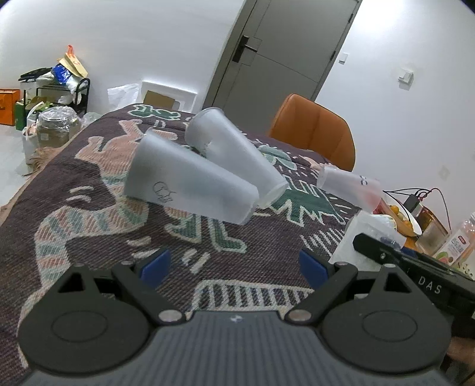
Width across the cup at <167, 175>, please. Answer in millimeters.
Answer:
64 mm
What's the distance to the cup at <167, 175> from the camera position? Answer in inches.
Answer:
8.5 in
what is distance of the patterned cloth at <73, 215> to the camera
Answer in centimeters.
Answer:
18.8 cm
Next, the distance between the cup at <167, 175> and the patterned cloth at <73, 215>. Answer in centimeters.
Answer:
11.4 cm
